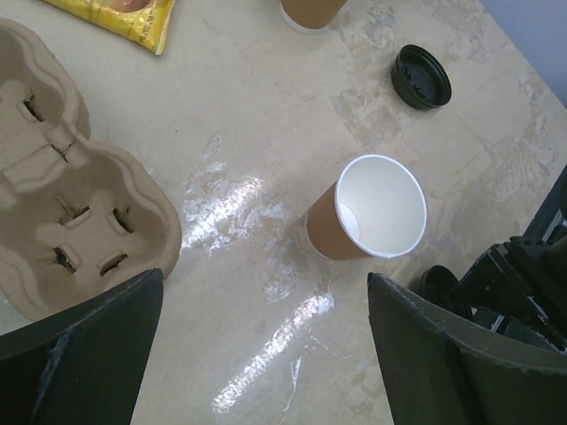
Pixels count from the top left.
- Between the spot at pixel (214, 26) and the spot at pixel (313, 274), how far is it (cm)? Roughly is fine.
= 29
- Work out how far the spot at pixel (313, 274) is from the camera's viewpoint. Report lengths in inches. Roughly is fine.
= 14
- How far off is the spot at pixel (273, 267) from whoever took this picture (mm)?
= 349
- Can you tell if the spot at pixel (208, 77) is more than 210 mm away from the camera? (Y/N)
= Y
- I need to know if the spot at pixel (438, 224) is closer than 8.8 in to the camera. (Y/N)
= N
